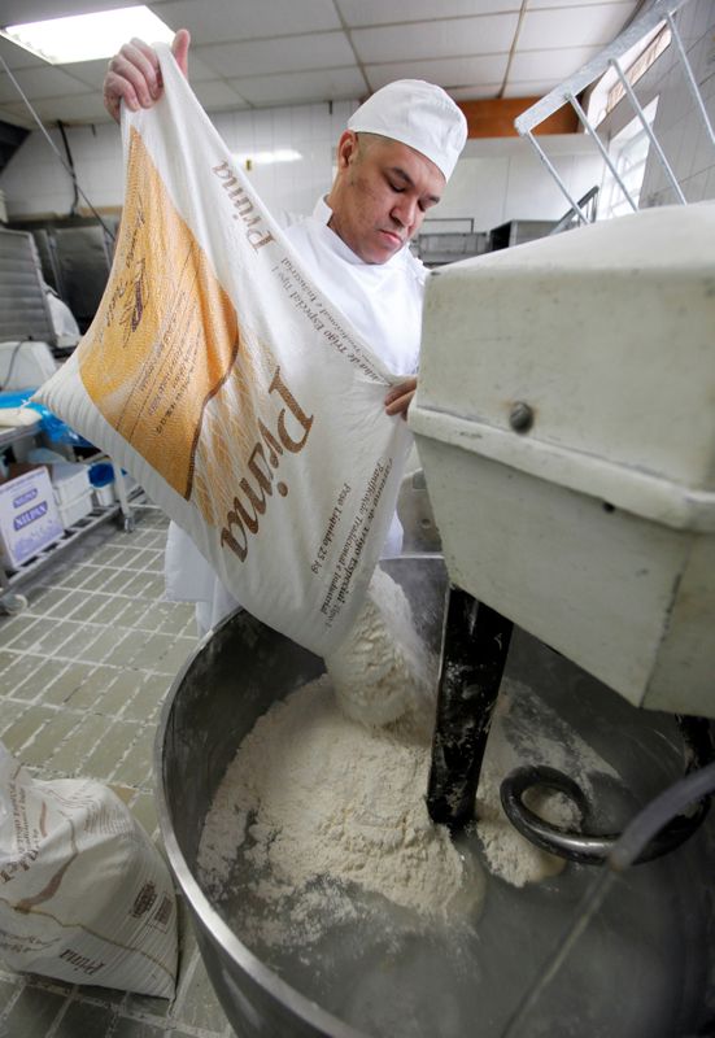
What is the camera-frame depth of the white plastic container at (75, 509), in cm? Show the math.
Opposite edges: (59, 516), (93, 501)
Actual size parallel to the image plane ~ 16.1 cm
Size in the image = sqrt((93 - 59)**2 + (516 - 501)**2) = 37 px
Focal length ~ 500 px
Depth = focal length * actual size / size in the image = 500 * 16.1 / 37 = 217.6 cm
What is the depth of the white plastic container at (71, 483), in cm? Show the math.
Opposite edges: (70, 462), (70, 504)
Actual size parallel to the image plane ~ 18.3 cm
Size in the image = 504 - 462 = 42 px
Depth = focal length * actual size / size in the image = 500 * 18.3 / 42 = 217.9 cm
